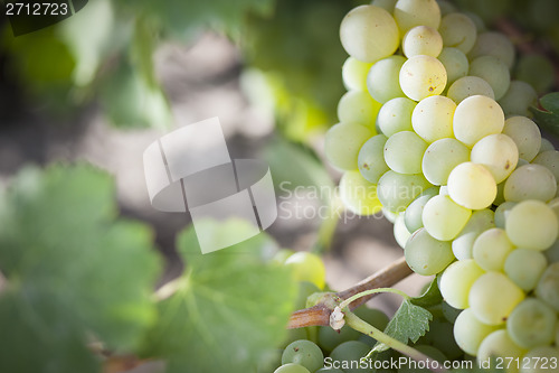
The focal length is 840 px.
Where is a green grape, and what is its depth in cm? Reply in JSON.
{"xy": [369, 34], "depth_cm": 22.9}
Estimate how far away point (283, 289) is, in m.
0.192
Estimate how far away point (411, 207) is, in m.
0.218
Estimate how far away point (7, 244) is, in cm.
17.6
